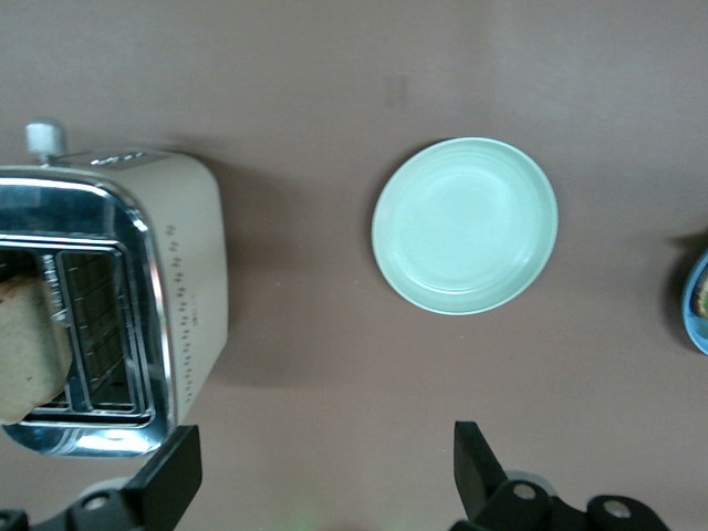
Would cropping away the right half of this picture keep the toaster in view?
yes
To centre the toaster in the frame, would a right or left pan of the camera help?
left
Which side of the mint-green plate at (466,226) would you tap to send it away from the middle of the picture, right or left?
left
